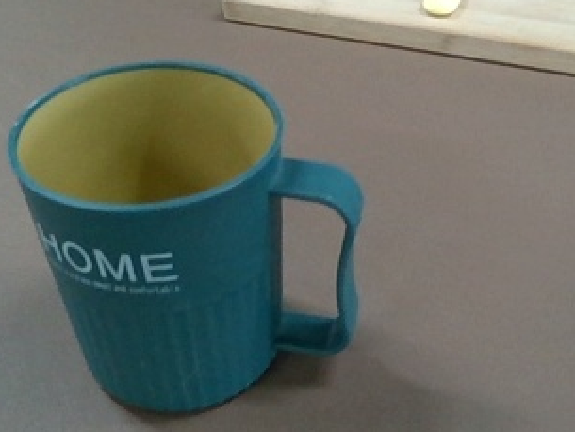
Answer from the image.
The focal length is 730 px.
**Question:** Looking at this photo, what's the depth of the cup at pixel (155, 174)?
**Answer:** Looking through the camera, the cup at pixel (155, 174) is about 276 millimeters away.

**Question:** Measured side to side, is the cup at pixel (155, 174) larger than 73 millimeters?
**Answer:** Yes

